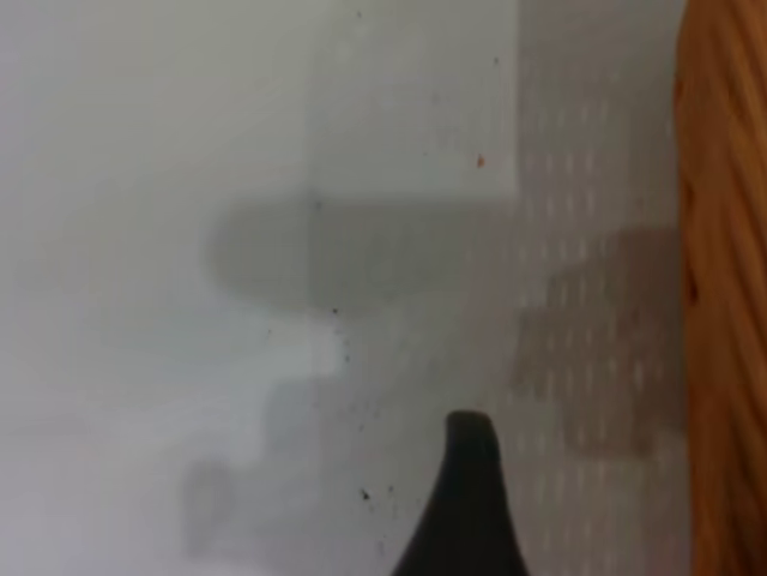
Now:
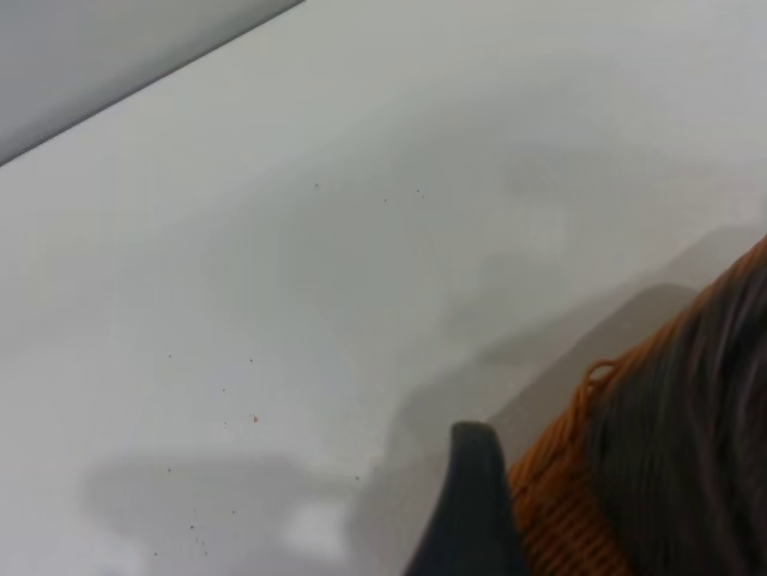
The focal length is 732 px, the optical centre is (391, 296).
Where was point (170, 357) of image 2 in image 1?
[346, 22]
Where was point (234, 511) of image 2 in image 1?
[390, 307]
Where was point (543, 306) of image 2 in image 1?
out of view
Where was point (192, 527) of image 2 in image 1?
[319, 311]
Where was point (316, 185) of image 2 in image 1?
out of view
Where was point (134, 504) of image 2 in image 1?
[238, 248]
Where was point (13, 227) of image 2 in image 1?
out of view
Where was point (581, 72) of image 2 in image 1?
out of view
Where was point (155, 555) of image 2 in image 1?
[252, 335]
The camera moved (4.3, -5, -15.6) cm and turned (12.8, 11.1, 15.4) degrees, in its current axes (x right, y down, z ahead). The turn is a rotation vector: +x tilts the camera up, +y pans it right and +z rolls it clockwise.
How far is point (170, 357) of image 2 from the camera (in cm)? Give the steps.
Match in image 1: (346, 22)
Lens distortion: small
Corrected for the turn = (346, 22) rotated by (-12.8, -11.1, -15.4) degrees = (158, 228)
Parallax in y = 228 - 357 = -129 px
Pixels from centre = 228 - 296 = -68 px
Depth = (focal length × move down - pixels from centre × move ahead) / parallax = (732 × (-5) - (-68) × (-15.6)) / (-129) = (-3660 - 1060.8) / (-129) = -4720.8 / (-129) = 36.6 cm
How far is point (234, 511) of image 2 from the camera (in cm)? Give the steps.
Match in image 1: (390, 307)
Lens distortion: small
Corrected for the turn = (390, 307) rotated by (-12.8, -11.1, -15.4) degrees = (271, 494)
Parallax in x = 271 - 234 = 37 px
Pixels from centre = 271 - 391 = -120 px
Depth = (focal length × move right - pixels from centre × move ahead) / parallax = (732 × 4.3 - (-120) × (-15.6)) / 37 = (3147.6 - 1872) / 37 = 1275.6 / 37 = 34.5 cm
